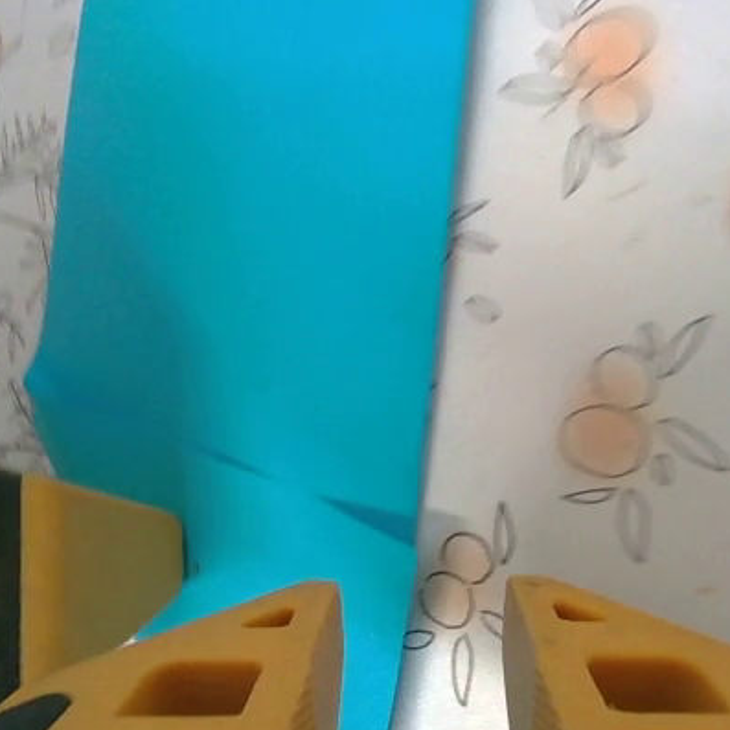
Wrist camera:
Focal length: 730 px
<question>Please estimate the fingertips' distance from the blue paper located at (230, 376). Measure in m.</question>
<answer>0.066 meters</answer>
